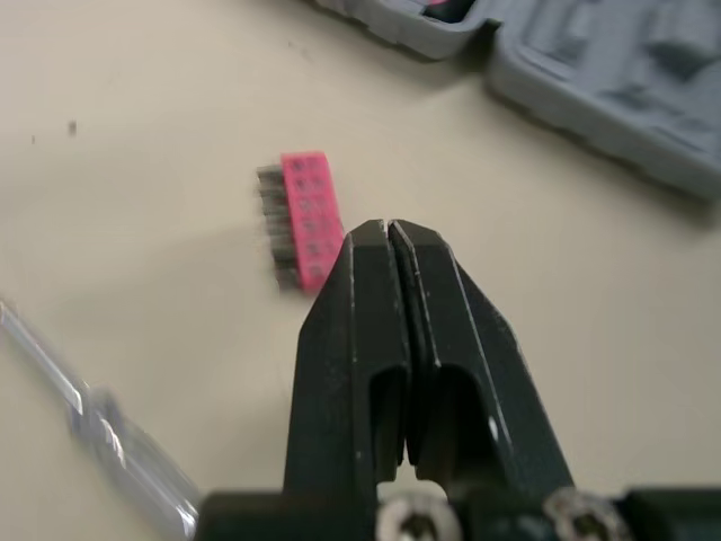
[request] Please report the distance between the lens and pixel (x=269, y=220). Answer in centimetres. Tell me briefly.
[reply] From the viewpoint of this photo, pixel (x=269, y=220) is 17.8 cm away.
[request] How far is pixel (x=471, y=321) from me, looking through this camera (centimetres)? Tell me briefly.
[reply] In camera coordinates, pixel (x=471, y=321) has a depth of 6.4 cm.
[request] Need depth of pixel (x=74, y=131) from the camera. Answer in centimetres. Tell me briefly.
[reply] From the viewpoint of this photo, pixel (x=74, y=131) is 19.1 cm away.
